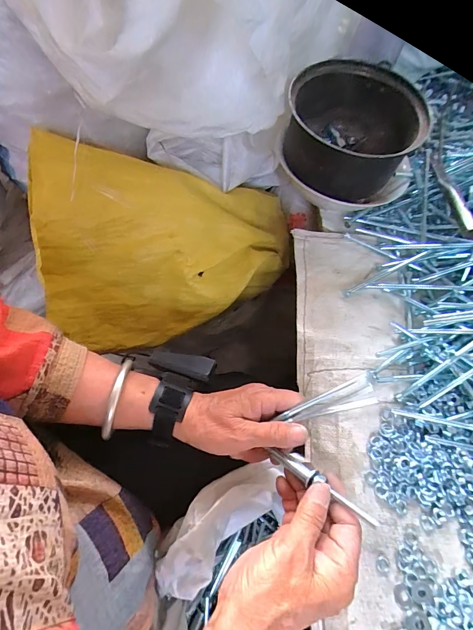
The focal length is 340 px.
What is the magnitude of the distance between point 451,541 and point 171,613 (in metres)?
0.315

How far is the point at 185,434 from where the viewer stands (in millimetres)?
318

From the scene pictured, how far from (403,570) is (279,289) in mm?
513

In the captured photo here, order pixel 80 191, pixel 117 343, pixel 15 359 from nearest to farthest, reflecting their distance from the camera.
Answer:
pixel 15 359, pixel 80 191, pixel 117 343

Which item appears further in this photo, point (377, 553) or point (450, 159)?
point (450, 159)

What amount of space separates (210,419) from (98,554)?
14.6 centimetres

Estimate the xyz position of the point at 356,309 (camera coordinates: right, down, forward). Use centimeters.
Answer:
(15.2, -0.7, 42.7)

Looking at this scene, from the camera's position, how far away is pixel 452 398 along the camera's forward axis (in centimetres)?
39.3

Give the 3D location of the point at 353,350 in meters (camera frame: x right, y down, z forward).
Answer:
(0.138, 0.042, 0.397)

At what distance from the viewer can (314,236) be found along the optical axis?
19.27 inches

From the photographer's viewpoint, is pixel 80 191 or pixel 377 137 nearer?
pixel 80 191

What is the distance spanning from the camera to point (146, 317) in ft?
1.618

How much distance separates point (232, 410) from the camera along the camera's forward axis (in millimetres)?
311

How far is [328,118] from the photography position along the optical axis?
0.542m

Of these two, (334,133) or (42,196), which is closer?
(42,196)

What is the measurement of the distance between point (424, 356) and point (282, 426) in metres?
0.217

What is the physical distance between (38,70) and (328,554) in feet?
1.770

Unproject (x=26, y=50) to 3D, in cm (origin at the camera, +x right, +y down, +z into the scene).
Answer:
(-21.6, -27.4, 34.7)

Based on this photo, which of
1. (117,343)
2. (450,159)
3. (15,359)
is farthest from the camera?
(450,159)

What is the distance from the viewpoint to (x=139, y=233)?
440mm

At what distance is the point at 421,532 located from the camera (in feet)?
1.098

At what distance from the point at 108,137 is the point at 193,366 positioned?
35.7 centimetres

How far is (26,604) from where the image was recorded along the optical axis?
0.589 feet
